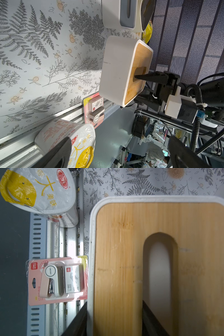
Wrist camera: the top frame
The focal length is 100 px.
Robot, how far forward along the gripper's axis is the wood-lidded tissue box at x=116, y=69 from your fingertips?
Answer:
~111 millimeters
Does the direction the gripper faces take it within 50 millimeters of the wood-lidded tissue box at x=116, y=69? Reply YES or NO.
Answer:
YES
